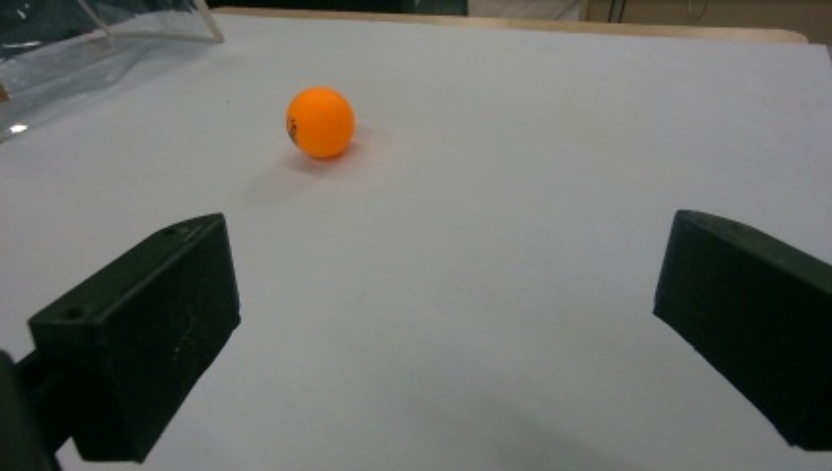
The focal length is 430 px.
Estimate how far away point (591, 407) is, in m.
0.130
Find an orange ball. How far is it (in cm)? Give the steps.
Position in the image: (318, 112)
Edges: (320, 87), (320, 157)
Apparent span = 157 - 87 = 70 px
Physical span ~ 4.1 cm
Distance = focal length * physical span / apparent span = 430 * 4.1 / 70 = 25.2 cm
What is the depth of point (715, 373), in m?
0.133
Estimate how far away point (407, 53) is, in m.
0.387
